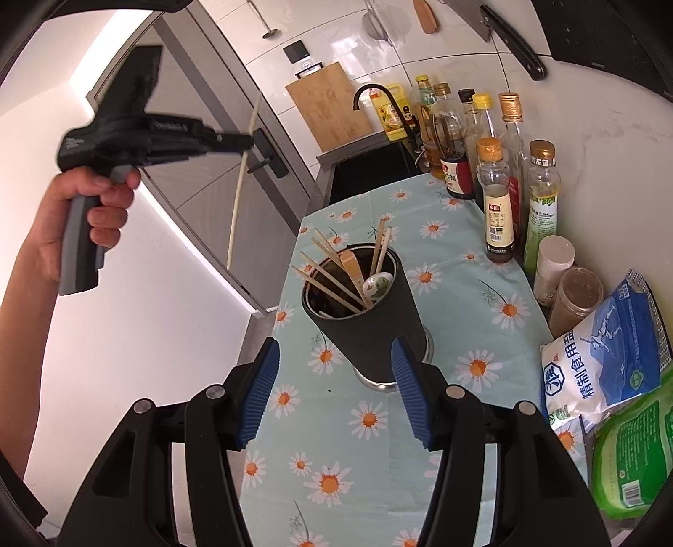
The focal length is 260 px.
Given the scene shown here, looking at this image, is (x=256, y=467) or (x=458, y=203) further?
(x=458, y=203)

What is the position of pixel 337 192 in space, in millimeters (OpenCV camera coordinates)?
(12, -313, 894)

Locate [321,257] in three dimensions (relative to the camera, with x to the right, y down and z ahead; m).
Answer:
(-0.029, -0.052, 0.600)

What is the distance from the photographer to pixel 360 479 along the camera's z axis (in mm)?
247

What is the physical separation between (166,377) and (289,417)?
48.63 inches

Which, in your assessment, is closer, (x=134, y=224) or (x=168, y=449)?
(x=168, y=449)

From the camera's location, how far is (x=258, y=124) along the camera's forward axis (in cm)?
101.3

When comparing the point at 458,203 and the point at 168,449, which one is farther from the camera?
the point at 458,203

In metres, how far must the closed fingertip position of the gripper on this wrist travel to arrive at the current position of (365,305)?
0.170

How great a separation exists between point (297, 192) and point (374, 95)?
0.628m

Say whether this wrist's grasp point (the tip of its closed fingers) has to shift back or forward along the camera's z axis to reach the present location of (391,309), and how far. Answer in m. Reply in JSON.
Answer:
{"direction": "forward", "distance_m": 0.101}

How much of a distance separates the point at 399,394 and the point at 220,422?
0.289 m

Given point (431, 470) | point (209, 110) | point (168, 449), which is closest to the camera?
point (168, 449)

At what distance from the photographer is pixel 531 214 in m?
0.259

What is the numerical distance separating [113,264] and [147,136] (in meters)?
1.364

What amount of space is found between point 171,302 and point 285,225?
83.7 cm

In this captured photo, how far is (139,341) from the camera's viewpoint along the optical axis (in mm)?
1065

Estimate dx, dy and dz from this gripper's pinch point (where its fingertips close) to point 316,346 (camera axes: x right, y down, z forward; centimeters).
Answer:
(-3.0, 7.7, 29.8)

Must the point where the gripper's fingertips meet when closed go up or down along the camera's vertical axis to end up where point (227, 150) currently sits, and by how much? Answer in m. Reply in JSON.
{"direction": "up", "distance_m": 0.156}

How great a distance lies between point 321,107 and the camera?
92.4 cm

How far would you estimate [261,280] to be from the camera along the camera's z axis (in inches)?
69.26

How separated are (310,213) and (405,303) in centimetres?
60.6

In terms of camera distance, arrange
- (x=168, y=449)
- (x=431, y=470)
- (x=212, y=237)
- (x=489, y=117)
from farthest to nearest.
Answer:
(x=212, y=237) > (x=489, y=117) > (x=431, y=470) > (x=168, y=449)

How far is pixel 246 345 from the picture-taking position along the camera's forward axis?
1819 mm

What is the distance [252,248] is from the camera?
5.127 feet

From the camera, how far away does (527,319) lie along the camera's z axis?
28.1 centimetres

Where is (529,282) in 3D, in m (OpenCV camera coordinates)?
(0.293, 0.005, 0.306)
